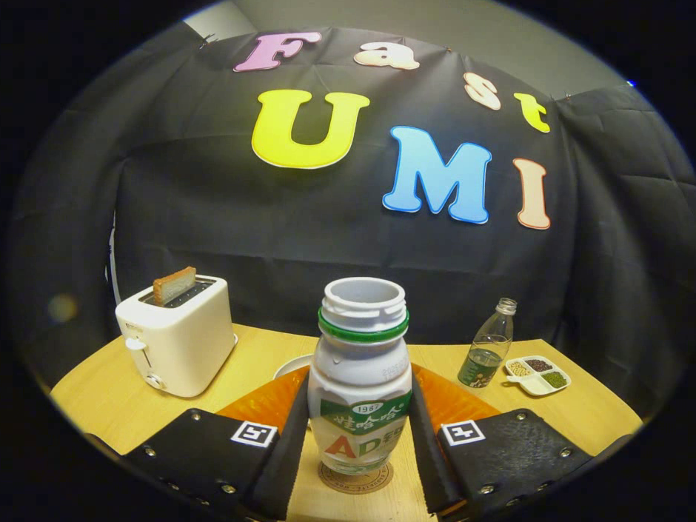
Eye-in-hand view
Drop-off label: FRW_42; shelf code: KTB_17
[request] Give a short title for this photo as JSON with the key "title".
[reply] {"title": "Gripper Holding a White Bottle at a Wooden Table"}
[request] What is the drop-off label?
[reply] FRW_42
[request] I want to know how far the point at 315,112 is from the camera.
[reply] Maybe 55.6 cm.
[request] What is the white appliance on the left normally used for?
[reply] Toasting bread
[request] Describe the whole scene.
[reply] A gripper with black jaws holds an open white bottle over a light wooden table. A white toaster with bread in it stands on the left, and a clear bottle and a small divided dish are on the right. Behind the table, colourful letters spelling "Fast UMI" hang on a black cloth.
